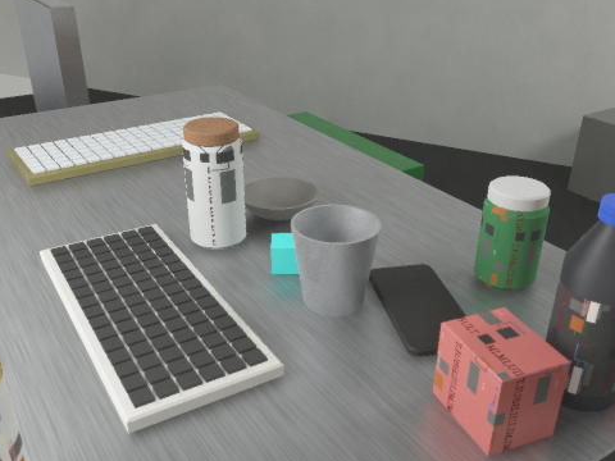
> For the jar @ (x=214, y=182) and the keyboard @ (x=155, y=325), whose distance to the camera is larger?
The jar
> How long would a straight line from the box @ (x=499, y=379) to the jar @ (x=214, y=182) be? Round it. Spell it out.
Thirty-seven centimetres
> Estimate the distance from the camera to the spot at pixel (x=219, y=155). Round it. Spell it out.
Sixty-seven centimetres
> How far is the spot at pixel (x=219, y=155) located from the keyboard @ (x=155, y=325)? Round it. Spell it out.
Twenty centimetres
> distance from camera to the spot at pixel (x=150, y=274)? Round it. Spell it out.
Sixty-five centimetres
